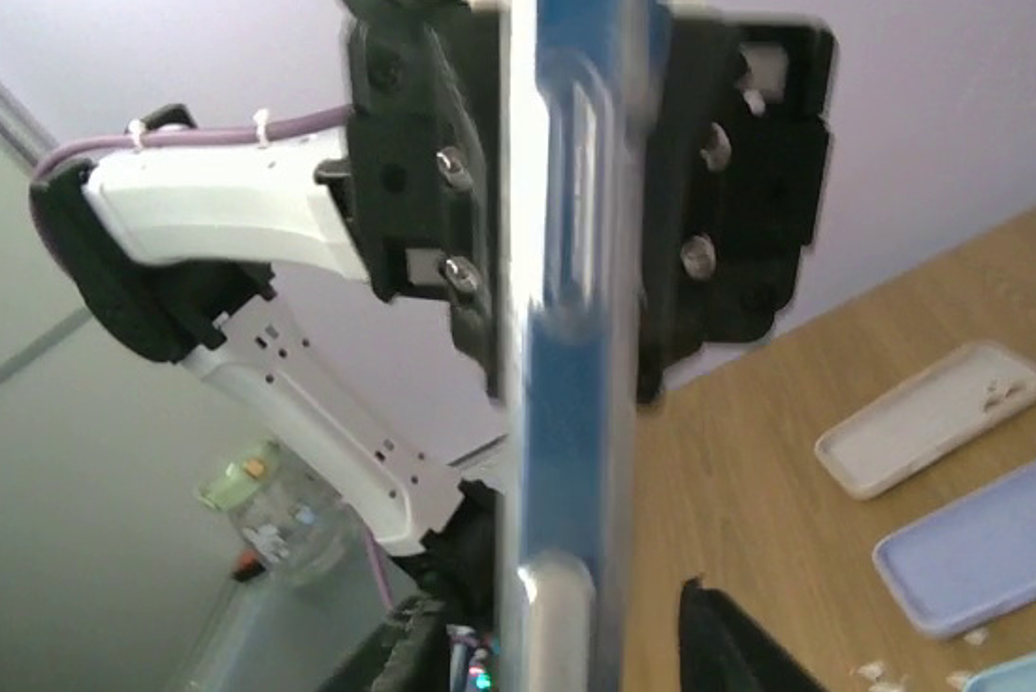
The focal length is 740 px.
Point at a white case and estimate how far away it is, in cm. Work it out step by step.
Location: (937, 417)
Opposite edges: (829, 473), (1026, 358)
Size in the image = sqrt((1026 - 829)^2 + (473 - 358)^2) = 228 px
Actual size: about 16.2 cm
Depth = focal length * actual size / size in the image = 740 * 16.2 / 228 = 52.6 cm
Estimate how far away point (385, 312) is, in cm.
80.7
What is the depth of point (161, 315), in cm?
42.3
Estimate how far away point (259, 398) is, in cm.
45.8
